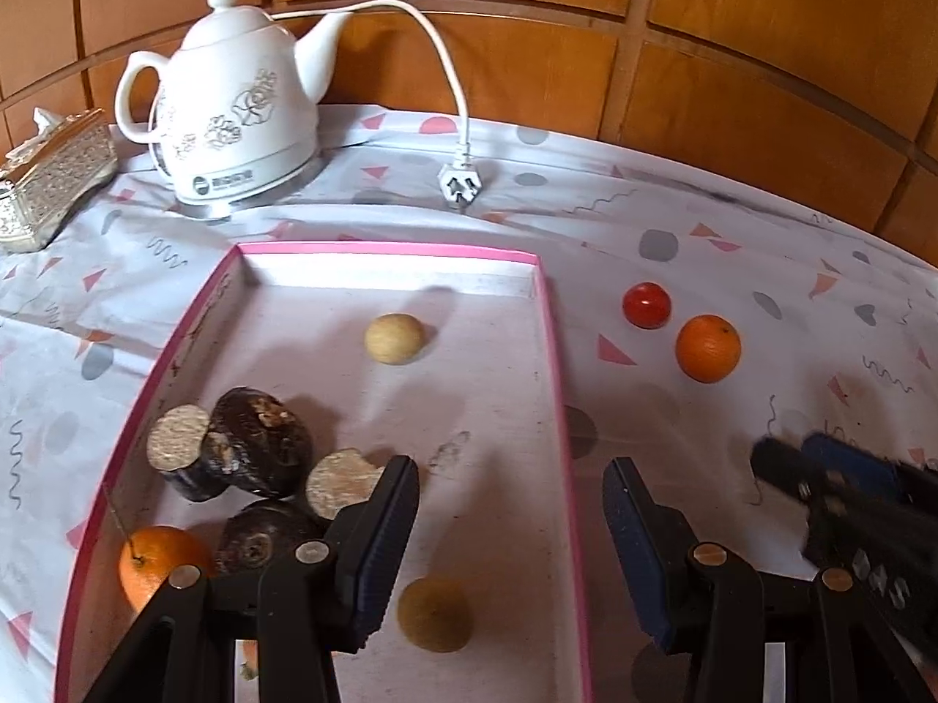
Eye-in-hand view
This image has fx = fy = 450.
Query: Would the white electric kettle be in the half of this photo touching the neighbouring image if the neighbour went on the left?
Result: yes
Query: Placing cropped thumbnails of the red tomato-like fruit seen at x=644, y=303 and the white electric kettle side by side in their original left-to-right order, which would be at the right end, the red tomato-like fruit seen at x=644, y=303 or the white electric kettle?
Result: the red tomato-like fruit
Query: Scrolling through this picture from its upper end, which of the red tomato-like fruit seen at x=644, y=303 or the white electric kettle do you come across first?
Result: the white electric kettle
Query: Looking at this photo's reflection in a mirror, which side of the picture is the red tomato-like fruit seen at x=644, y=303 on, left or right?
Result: left
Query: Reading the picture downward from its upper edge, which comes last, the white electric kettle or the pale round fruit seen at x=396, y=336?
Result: the pale round fruit
